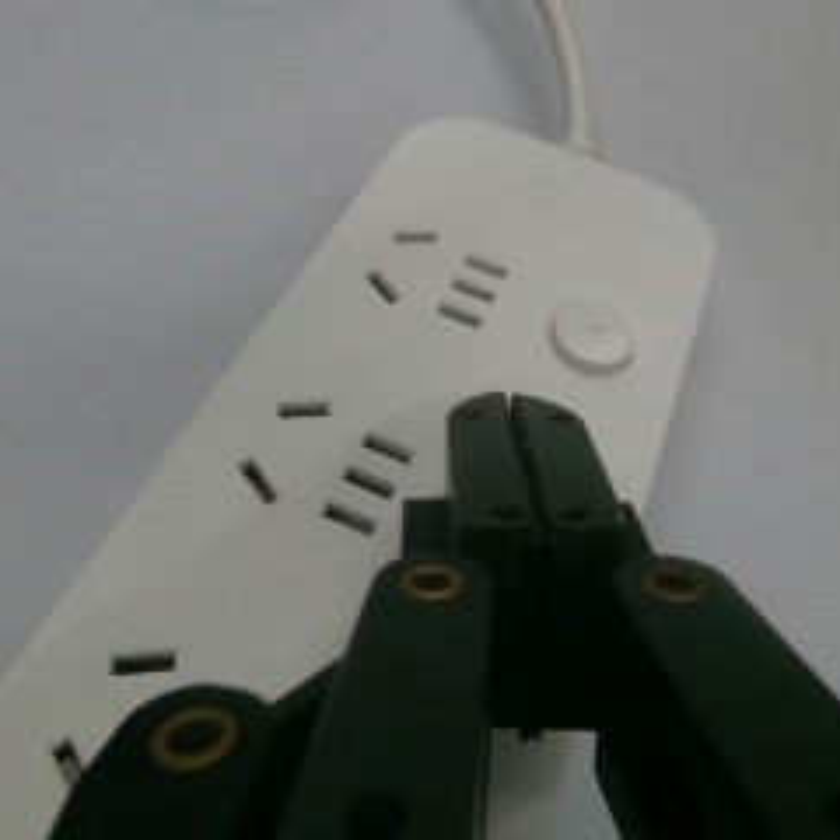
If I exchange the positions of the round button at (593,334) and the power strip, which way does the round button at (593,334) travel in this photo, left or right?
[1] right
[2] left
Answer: [2] left
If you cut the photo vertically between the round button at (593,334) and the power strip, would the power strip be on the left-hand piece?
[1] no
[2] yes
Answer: [2] yes
